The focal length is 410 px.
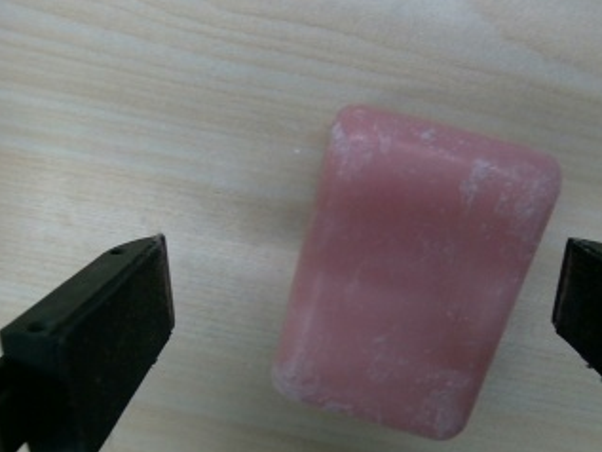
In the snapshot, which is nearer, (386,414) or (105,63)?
(386,414)

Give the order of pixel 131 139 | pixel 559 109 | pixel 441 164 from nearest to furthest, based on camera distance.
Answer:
1. pixel 441 164
2. pixel 559 109
3. pixel 131 139

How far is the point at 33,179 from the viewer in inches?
5.33

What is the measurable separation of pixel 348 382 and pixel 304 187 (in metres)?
0.056

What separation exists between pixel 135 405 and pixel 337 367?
0.090m

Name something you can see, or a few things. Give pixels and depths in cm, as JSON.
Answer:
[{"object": "pink soap bar", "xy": [414, 270], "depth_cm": 9.2}]

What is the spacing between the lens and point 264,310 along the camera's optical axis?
0.134 m

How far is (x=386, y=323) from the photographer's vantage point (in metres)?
0.096

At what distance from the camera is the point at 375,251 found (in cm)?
9.2

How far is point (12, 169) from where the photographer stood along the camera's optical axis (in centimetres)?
13.6

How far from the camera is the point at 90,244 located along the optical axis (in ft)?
0.453

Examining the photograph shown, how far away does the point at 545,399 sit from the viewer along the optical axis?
5.00 inches

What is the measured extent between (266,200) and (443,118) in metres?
0.056

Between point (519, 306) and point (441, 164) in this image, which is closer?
point (441, 164)

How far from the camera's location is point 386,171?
8.8cm

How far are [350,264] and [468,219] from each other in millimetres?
28

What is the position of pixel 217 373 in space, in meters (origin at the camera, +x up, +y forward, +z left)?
(-0.050, 0.143, 0.028)

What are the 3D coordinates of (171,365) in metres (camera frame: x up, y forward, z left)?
(-0.048, 0.145, 0.044)
